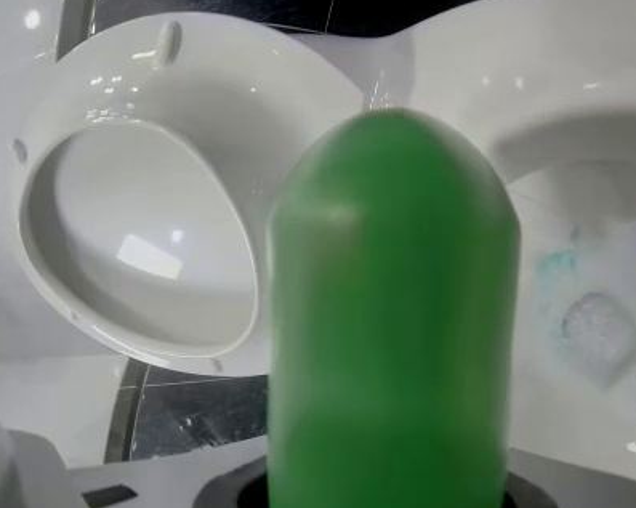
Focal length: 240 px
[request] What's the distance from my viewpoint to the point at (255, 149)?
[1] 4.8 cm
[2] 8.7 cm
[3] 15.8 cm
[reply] [3] 15.8 cm
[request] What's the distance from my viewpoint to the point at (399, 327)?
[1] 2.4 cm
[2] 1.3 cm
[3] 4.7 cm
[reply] [3] 4.7 cm
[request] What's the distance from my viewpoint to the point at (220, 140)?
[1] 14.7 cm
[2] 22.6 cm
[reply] [1] 14.7 cm
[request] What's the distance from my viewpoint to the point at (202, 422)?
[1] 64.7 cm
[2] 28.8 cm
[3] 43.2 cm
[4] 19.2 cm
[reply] [3] 43.2 cm
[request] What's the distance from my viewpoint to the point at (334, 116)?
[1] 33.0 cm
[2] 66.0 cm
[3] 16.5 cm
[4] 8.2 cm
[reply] [3] 16.5 cm
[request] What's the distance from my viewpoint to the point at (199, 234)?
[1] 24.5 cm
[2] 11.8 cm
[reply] [1] 24.5 cm
